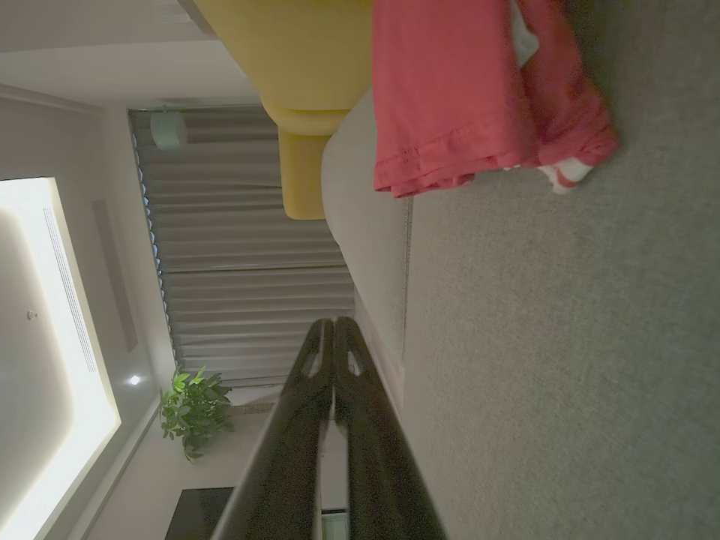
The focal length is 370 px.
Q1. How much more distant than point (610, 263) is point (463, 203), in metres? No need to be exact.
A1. Subtracting the depth of point (610, 263) from that of point (463, 203) gives 0.1 m.

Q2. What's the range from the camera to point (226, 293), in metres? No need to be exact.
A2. Along the camera's viewing axis, point (226, 293) is 3.9 m out.

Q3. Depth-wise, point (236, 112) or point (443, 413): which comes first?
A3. Comparing how far point (236, 112) and point (443, 413) are from the camera, the nearer is point (443, 413).

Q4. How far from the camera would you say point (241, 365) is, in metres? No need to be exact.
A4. The estimated depth of point (241, 365) from the camera is 4.1 m.

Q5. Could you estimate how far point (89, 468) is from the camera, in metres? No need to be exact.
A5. In camera coordinates, point (89, 468) has a depth of 2.7 m.

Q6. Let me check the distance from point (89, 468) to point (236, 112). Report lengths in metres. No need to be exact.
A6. As the crow flies, point (89, 468) to point (236, 112) is 3.3 m.

